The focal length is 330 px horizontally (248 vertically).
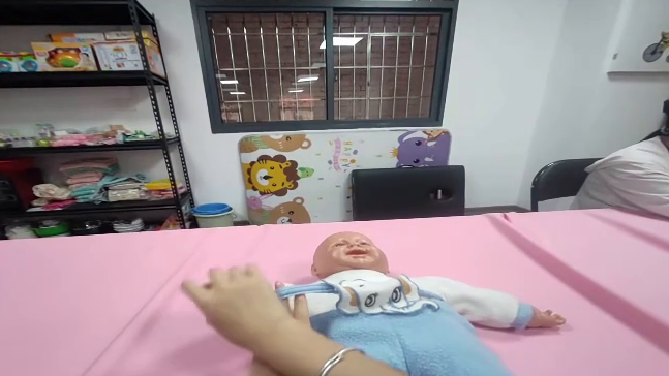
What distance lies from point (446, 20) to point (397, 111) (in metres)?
0.786

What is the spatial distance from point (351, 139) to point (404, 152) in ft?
1.495

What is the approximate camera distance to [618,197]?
1161 mm

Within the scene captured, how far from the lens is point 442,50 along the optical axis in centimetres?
247.2

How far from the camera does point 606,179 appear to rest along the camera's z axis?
1.176 metres

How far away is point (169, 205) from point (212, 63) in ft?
4.098

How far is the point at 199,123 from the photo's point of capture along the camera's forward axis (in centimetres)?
220.8

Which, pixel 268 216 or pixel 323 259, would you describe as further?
pixel 268 216

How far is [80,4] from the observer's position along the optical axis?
5.681 feet

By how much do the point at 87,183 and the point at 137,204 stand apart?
37.9 centimetres

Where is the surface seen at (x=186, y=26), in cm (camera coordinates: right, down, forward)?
(-88.6, -127.1, 200.5)

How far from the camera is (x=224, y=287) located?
306 mm

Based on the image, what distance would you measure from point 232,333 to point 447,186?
107.87 inches

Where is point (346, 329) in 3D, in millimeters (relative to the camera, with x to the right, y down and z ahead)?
(12, 192, 325)

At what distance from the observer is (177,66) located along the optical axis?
2.047 meters

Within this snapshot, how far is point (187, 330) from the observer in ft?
1.278

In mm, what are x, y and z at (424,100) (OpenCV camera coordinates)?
(660, -860, 2637)

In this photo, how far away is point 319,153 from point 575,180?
4.778 feet

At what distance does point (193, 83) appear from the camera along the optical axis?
2.108 meters
